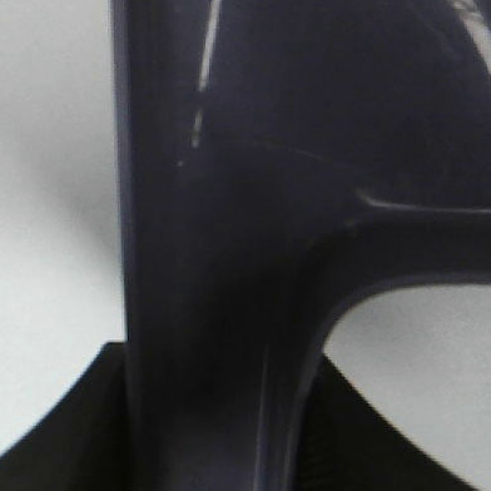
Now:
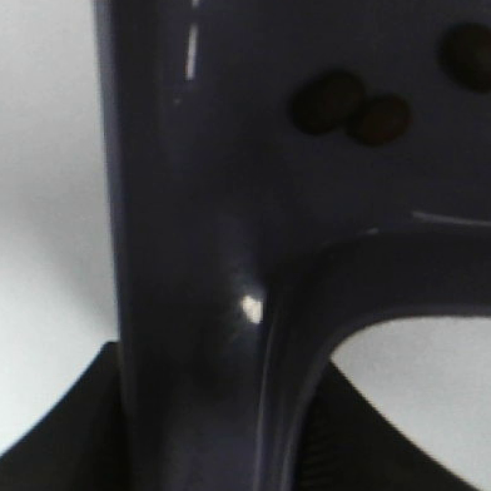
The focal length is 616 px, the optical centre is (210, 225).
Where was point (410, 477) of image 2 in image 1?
on the gripper
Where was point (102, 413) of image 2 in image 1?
on the gripper
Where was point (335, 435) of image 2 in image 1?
on the gripper
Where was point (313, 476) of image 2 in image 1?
on the gripper
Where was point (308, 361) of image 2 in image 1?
on the gripper
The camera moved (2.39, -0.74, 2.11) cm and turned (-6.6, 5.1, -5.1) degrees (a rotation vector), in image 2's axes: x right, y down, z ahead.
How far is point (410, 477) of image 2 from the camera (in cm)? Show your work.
In image 1: it moves with the camera, so can't triangulate
Depth ≈ 7.5 cm
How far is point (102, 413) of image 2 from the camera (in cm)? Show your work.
In image 1: it moves with the camera, so can't triangulate
Depth ≈ 8.9 cm
